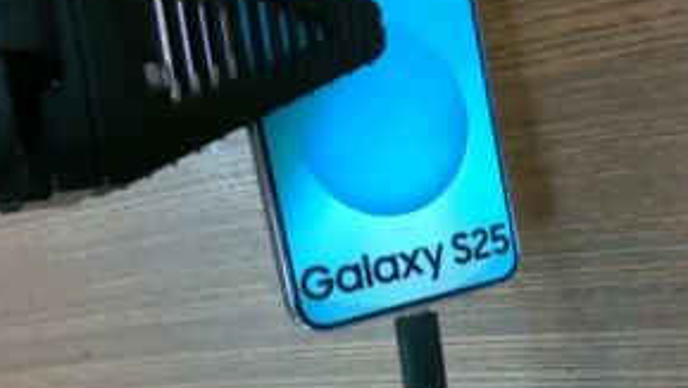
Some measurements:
Prompt: how far away is pixel (513,296) from the camera in this shot
(in mm)
Response: 241

Prompt: Depth of pixel (417,222) from the viewer? (in mm)
Response: 204

Prompt: For pixel (224,248) and pixel (455,267), whose distance to the camera is larger?
Response: pixel (224,248)

